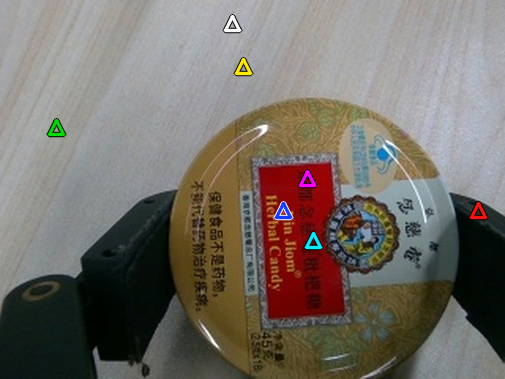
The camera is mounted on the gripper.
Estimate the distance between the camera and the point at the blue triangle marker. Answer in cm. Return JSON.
{"answer_cm": 7.2}
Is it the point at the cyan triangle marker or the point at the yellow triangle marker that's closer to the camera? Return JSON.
{"answer": "point at the cyan triangle marker"}
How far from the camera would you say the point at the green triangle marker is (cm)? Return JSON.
{"answer_cm": 11.6}
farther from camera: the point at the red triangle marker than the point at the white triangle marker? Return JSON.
{"answer": false}
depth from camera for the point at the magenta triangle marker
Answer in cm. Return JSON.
{"answer_cm": 7.2}
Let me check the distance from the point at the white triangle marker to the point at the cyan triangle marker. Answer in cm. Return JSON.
{"answer_cm": 8.5}
